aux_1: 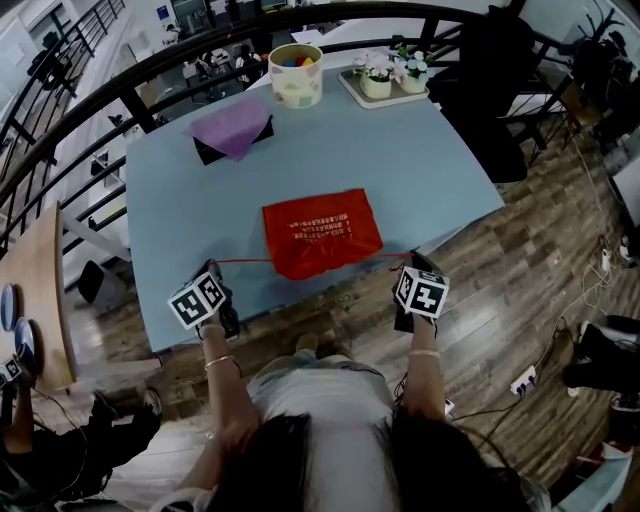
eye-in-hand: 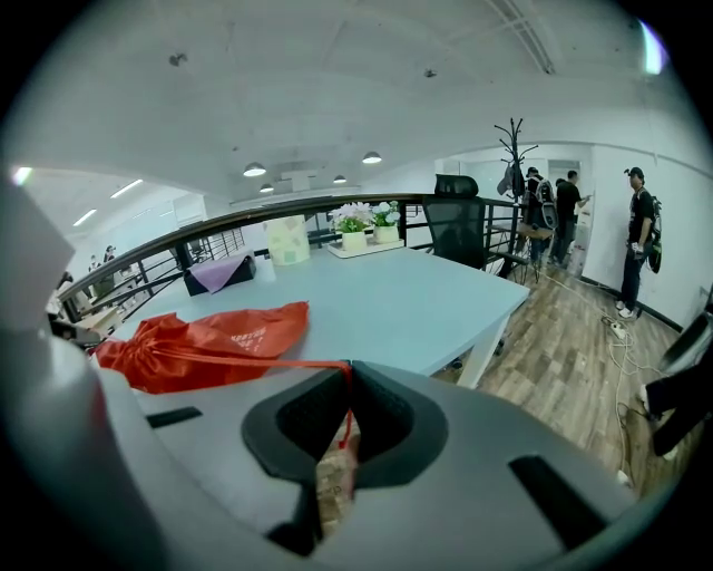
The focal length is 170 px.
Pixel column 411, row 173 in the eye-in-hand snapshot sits 4.30 meters from the camera.
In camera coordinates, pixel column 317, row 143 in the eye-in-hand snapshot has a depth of 3.89 meters.
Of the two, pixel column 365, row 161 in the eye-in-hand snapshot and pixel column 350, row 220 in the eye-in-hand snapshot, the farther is pixel column 365, row 161 in the eye-in-hand snapshot.
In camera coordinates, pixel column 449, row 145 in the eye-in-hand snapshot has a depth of 2.87 meters.
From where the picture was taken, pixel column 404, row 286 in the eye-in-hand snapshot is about 0.38 meters away.
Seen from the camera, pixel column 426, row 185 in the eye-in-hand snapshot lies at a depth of 4.08 meters.
